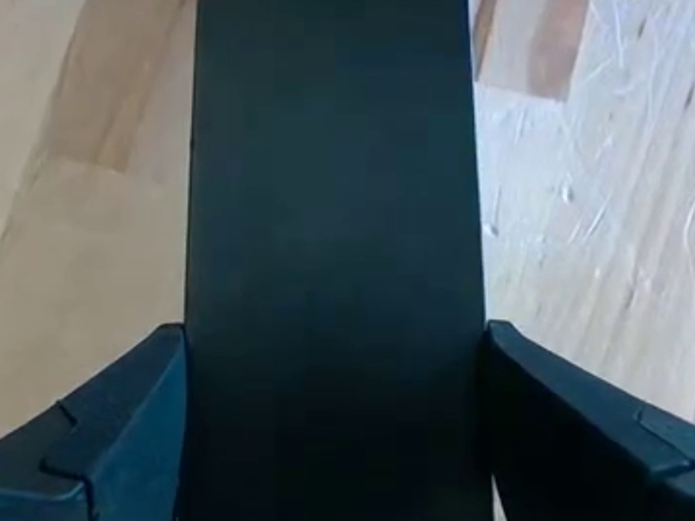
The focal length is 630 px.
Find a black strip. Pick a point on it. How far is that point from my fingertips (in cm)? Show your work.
Where the fingertips would meet: at (336, 356), depth ≈ 10.9 cm
Black strip: at (339, 500), depth ≈ 9.2 cm
Ahead = object depth - fingertip depth = 9.2 - 10.9 = -1.7 cm
Right of the fingertips ≈ -0.1 cm
Down from the fingertips ≈ 1.8 cm
Distance = √(ahead² + right² + down²) = √((-1.7)² + (-0.1)² + 1.8²) = 2.5 cm
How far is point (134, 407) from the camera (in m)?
0.074
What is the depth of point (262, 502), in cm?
9.2
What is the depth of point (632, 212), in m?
0.150
